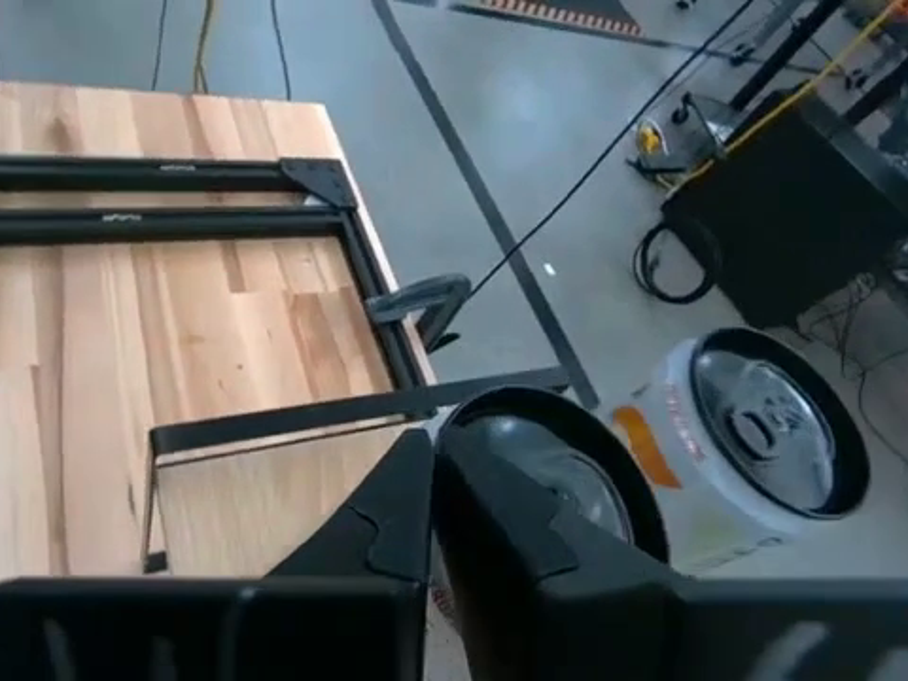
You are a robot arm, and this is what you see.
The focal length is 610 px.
- Measured only along the gripper's pointing direction, how far away from the fingertips is the white-and-orange can @ (748, 436)?
- 38 mm
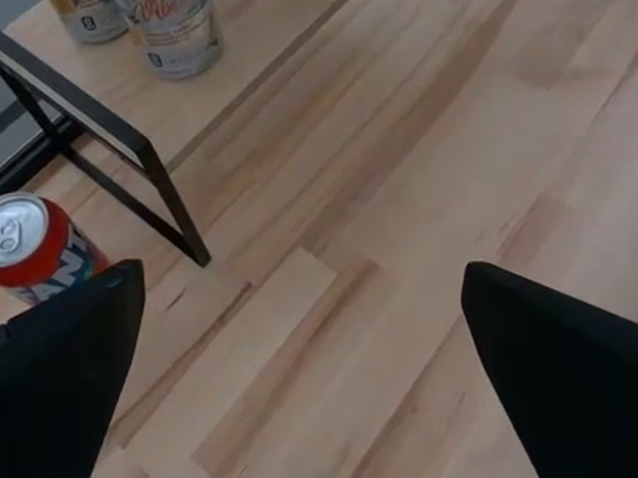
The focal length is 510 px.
- Measured only along the gripper's pointing direction, how far away from the fingertips is the red soda can @ (27, 250)?
- 193 mm
